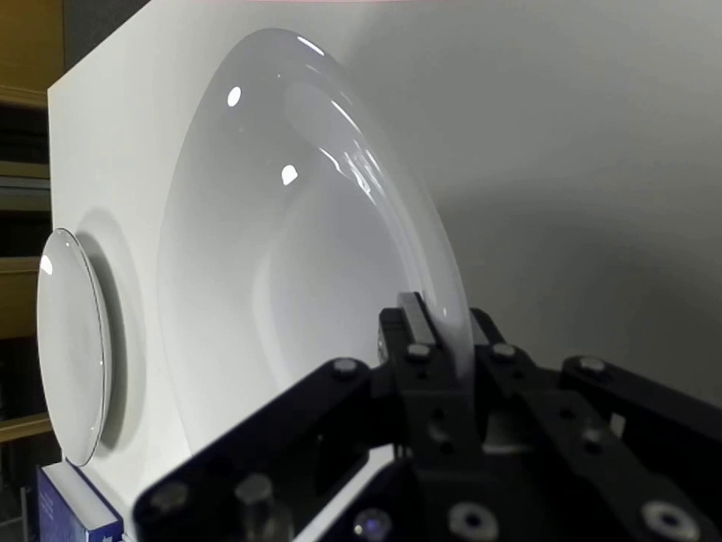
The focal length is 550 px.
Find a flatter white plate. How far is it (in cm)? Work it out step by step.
Pixel: (71, 309)
Opposite edges: (62, 229), (86, 463)
Size in the image = sqrt((86 - 62)^2 + (463 - 229)^2) = 235 px
Physical size ≈ 22.9 cm
Depth = focal length * physical size / size in the image = 550 * 22.9 / 235 = 53.6 cm
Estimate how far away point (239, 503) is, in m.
0.085
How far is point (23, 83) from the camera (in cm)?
259.4
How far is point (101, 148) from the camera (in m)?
0.522
